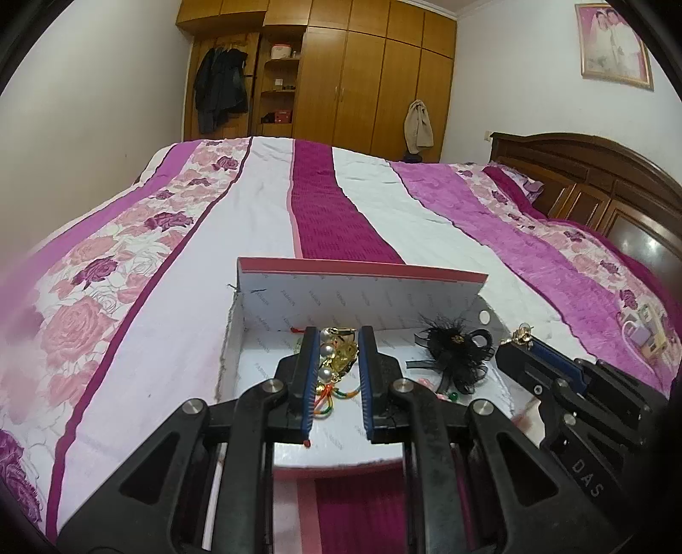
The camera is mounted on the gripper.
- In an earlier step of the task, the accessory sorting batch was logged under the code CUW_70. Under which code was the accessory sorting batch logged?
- The accessory sorting batch was logged under the code CUW_70.
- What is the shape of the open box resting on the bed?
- Rectangular
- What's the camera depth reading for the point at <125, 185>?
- Depth: 157.4 cm.
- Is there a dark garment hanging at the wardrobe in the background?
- Yes, there is.
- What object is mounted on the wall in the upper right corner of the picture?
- The object is a framed picture.
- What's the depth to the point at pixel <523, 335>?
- Roughly 12.8 cm.
